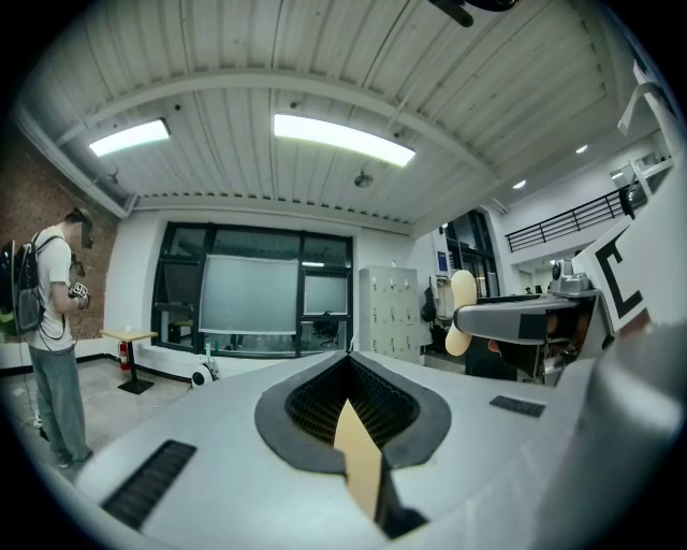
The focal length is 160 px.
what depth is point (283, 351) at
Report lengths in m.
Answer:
roughly 2.366 meters
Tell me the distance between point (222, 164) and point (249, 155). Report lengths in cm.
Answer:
roughly 41.6 centimeters
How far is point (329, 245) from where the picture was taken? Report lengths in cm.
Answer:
roughly 294.6 centimeters
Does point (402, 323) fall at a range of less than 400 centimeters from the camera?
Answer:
yes
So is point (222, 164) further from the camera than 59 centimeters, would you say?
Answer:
yes
